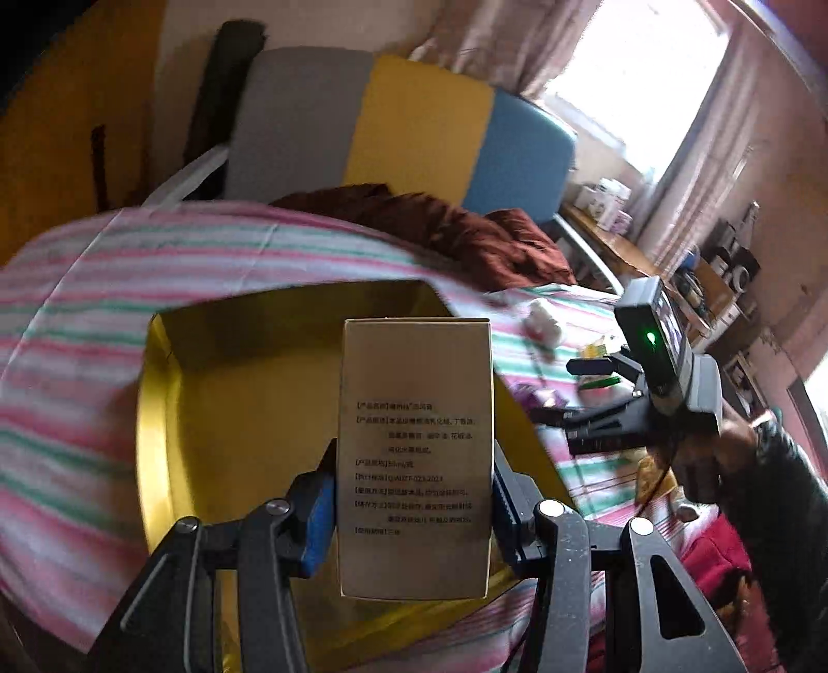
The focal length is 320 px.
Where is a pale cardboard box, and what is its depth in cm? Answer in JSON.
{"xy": [414, 456], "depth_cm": 9.6}
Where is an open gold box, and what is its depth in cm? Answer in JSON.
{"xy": [156, 414], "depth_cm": 18.5}
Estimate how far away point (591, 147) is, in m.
1.080
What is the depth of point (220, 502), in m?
0.183
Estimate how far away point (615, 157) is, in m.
1.113
